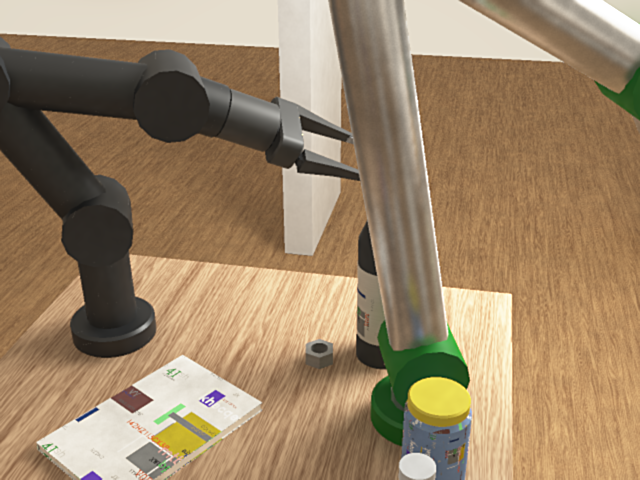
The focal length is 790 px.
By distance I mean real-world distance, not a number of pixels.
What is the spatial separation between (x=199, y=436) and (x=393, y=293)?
0.302m

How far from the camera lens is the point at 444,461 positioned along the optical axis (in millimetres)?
811

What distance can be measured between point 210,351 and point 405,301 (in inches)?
14.62

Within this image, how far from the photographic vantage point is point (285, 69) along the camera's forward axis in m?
2.500

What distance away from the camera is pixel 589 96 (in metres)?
4.376

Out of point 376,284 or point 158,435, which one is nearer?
point 158,435

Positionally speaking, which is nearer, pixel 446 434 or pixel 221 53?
pixel 446 434

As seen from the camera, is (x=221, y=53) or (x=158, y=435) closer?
(x=158, y=435)

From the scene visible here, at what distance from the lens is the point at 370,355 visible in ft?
3.578

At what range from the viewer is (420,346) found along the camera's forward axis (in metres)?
0.908

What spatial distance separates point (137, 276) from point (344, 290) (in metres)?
0.349

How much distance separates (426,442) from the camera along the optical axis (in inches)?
31.62

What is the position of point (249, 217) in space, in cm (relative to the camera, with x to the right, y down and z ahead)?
(-27.6, -8.8, 308.2)

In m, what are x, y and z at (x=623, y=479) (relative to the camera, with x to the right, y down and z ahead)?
(0.718, 0.566, 1.862)

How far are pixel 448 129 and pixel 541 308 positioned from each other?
1619 millimetres

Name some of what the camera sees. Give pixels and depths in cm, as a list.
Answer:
- jar [439, 425]: 79.2 cm
- book [151, 426]: 97.6 cm

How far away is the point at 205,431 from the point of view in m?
0.968

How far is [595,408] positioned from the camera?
208.5 cm
